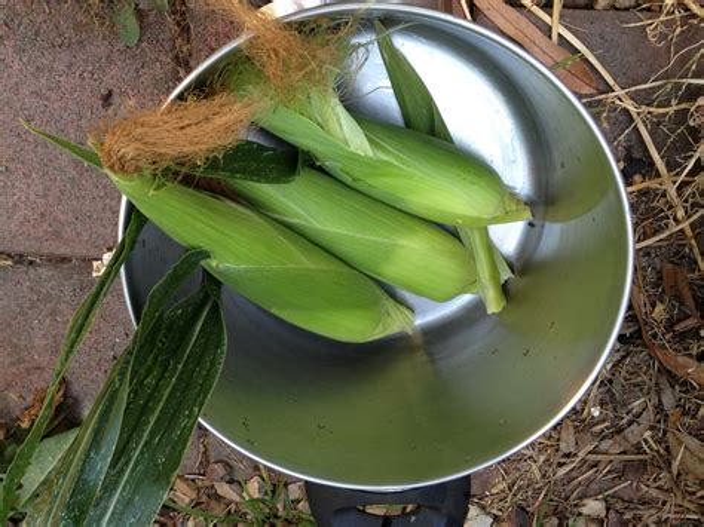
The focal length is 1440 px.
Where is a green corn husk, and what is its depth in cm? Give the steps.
Location: (271, 263)
Endpoints: (110, 174), (407, 331)
Size in pixels = sqrt((407 - 110)^2 + (331 - 174)^2) = 336 px
True size ≈ 17.4 cm
Distance from the camera = focal length * true size / size in pixels = 1440 * 17.4 / 336 = 74.6 cm
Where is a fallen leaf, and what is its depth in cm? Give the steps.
Location: (37, 406)
Endpoints: (18, 425), (64, 383)
Size in pixels = sqrt((64 - 18)^2 + (425 - 383)^2) = 62 px
True size ≈ 4.0 cm
Distance from the camera = focal length * true size / size in pixels = 1440 * 4.0 / 62 = 92.9 cm
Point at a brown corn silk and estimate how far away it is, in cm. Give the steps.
Location: (174, 134)
Endpoints: (100, 153), (254, 113)
Size in pixels = sqrt((254 - 100)^2 + (153 - 113)^2) = 159 px
True size ≈ 7.8 cm
Distance from the camera = focal length * true size / size in pixels = 1440 * 7.8 / 159 = 70.6 cm
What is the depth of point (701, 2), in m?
0.876
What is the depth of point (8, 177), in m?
0.900
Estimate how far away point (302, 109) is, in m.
0.729
